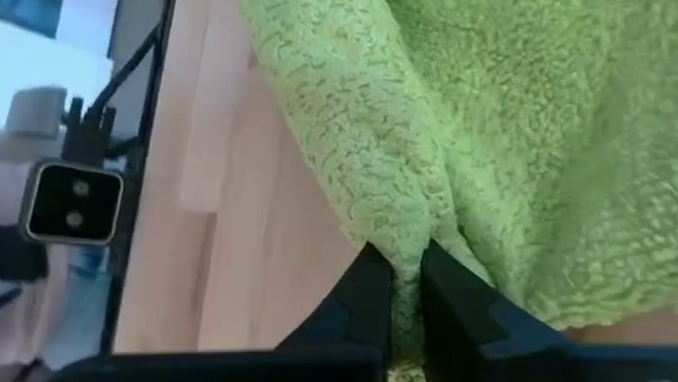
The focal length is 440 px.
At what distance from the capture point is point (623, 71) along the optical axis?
89mm

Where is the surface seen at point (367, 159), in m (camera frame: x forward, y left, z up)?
(0.105, -0.007, 0.008)

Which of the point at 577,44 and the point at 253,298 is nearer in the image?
the point at 577,44

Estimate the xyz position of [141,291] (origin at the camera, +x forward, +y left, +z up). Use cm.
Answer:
(21.6, 9.5, -4.9)

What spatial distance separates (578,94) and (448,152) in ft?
0.107

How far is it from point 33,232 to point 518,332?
10.31 inches

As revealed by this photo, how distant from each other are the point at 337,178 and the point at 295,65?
0.036 m

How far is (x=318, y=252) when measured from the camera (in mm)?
134

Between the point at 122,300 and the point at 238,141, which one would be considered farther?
the point at 122,300

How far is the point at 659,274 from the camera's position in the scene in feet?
0.254

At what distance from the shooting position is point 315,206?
13.7cm

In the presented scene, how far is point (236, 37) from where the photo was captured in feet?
0.606

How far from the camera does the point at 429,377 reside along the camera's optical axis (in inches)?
3.20

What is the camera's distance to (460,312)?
0.223ft

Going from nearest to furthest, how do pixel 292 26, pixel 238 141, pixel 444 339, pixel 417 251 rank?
pixel 444 339
pixel 417 251
pixel 292 26
pixel 238 141

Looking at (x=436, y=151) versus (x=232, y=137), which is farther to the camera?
(x=232, y=137)

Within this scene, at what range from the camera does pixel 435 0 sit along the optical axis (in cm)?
12.2

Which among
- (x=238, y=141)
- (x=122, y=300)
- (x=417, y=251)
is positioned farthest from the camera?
(x=122, y=300)

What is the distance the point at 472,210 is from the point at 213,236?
0.111 metres

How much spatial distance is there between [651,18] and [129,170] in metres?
0.242

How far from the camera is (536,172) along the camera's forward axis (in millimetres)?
99

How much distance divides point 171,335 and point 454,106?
15.2cm

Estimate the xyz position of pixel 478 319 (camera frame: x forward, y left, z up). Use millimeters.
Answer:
(66, -21, -19)
